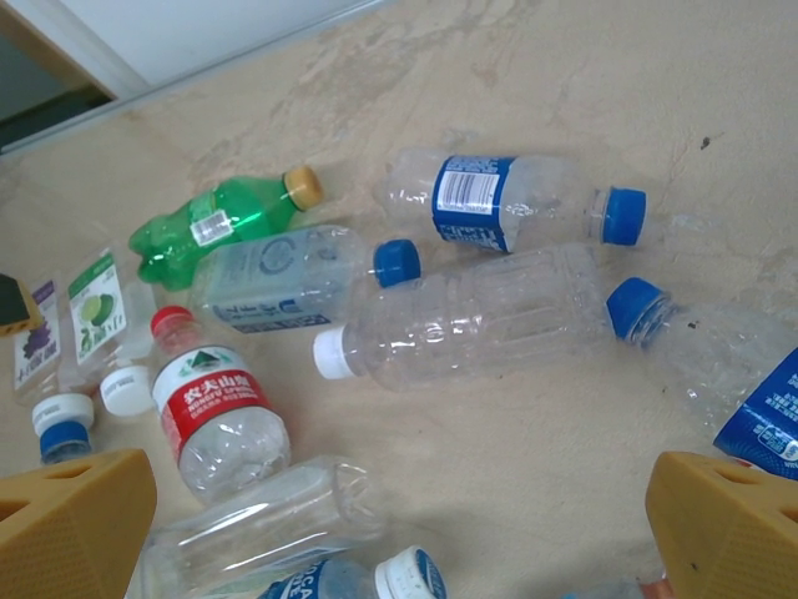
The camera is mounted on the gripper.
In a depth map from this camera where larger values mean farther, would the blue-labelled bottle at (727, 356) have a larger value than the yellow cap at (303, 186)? no
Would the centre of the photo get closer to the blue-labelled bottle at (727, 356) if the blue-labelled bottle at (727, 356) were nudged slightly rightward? no
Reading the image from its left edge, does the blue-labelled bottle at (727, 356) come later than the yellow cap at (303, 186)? yes
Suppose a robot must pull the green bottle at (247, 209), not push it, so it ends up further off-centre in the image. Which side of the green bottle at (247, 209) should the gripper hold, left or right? left
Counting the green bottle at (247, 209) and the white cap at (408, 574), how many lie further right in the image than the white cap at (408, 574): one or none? none
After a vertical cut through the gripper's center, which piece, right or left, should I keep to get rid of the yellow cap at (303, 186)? right
